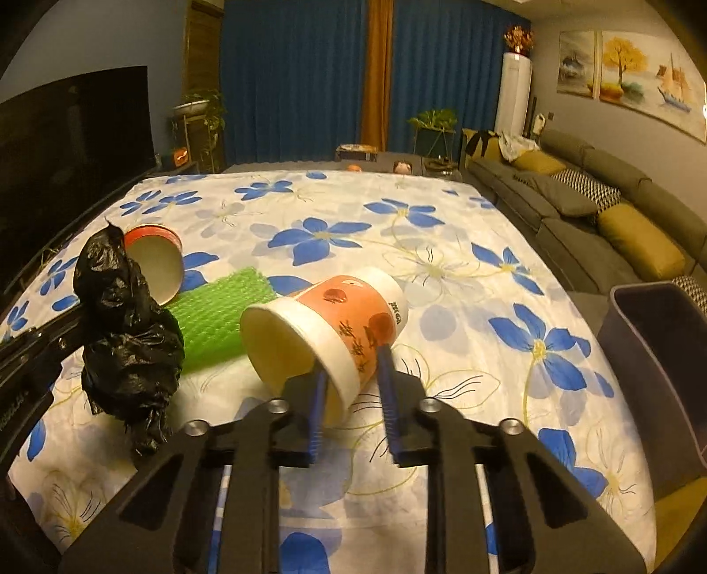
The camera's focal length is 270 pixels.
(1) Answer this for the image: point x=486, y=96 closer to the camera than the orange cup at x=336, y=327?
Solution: No.
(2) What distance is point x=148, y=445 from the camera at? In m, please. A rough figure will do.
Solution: 0.08m.
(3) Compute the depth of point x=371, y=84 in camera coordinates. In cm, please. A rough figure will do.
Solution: 240cm.
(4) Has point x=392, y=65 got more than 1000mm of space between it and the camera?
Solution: Yes.
